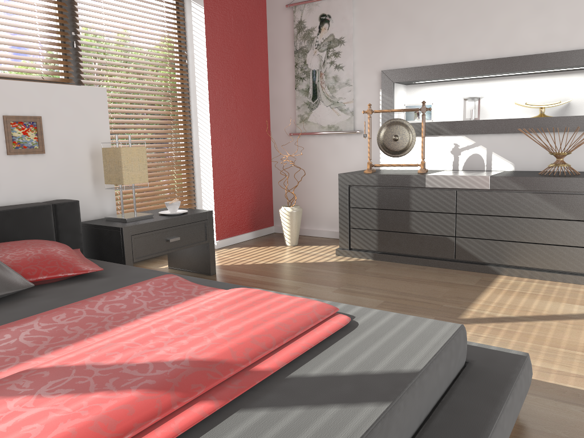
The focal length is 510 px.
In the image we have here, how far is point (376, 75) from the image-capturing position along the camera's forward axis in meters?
3.98

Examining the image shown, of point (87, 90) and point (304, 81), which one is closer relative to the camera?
point (87, 90)

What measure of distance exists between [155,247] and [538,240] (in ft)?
7.33

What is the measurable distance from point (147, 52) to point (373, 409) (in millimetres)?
3283

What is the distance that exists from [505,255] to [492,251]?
0.26 feet

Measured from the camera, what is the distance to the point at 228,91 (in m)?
4.12

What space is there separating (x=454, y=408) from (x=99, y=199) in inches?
97.1

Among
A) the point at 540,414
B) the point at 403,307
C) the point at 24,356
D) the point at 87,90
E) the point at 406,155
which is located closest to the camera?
the point at 24,356

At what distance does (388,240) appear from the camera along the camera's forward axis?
352 centimetres

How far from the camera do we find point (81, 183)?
9.72 ft

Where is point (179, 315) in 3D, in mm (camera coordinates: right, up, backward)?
(-328, -283, -1480)

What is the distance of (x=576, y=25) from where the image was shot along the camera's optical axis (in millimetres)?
3194

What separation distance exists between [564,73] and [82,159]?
3211mm

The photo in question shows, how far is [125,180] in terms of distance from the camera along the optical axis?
286 centimetres

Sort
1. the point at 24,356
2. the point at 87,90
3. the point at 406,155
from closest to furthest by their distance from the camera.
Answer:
the point at 24,356
the point at 87,90
the point at 406,155

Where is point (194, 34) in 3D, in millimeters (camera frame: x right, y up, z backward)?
(-753, 1429, -3918)

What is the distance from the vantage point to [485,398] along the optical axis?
1.30 metres

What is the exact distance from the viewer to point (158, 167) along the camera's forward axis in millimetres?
3872

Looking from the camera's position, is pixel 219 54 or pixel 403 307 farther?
pixel 219 54

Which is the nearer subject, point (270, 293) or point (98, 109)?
point (270, 293)

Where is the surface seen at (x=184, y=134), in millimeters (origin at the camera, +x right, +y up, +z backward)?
(-851, 666, -4002)

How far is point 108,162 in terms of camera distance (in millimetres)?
2901

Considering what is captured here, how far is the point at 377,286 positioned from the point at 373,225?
70 cm
